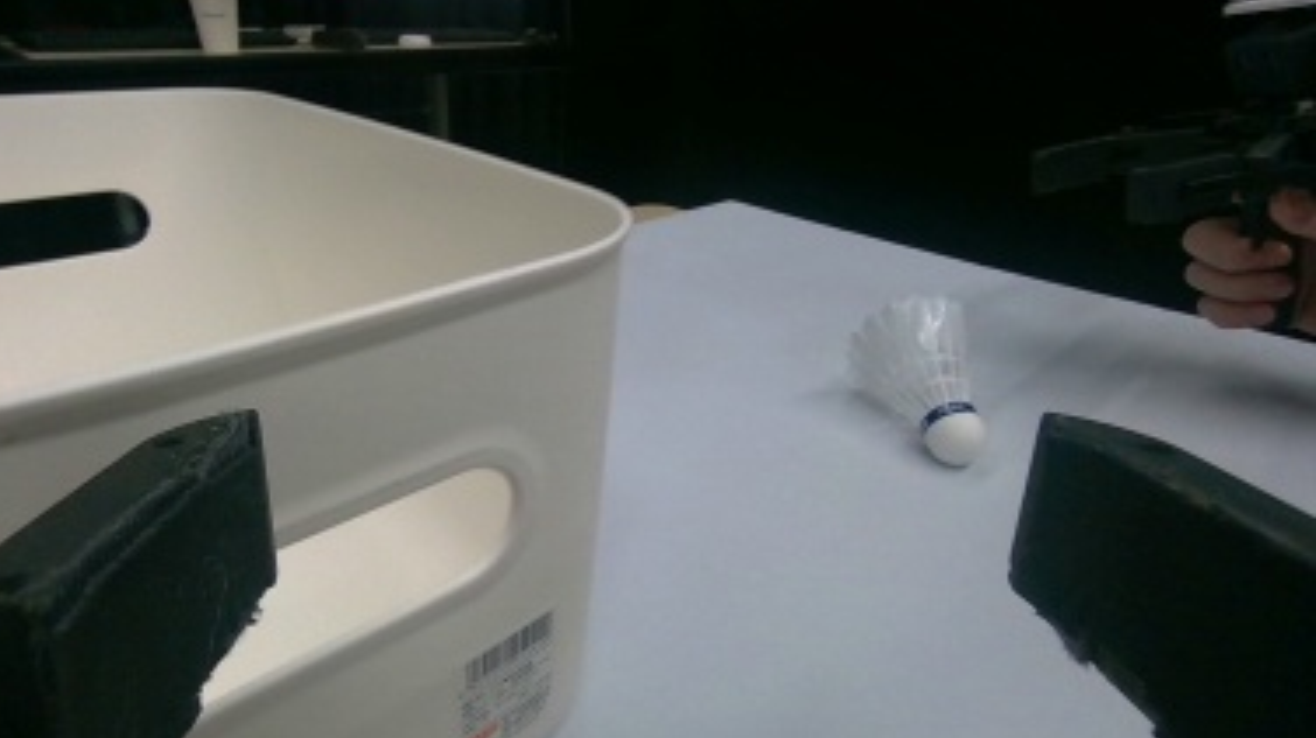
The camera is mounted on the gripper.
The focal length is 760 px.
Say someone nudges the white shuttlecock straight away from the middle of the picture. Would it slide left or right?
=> Right
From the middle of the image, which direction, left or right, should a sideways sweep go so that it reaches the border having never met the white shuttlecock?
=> Left
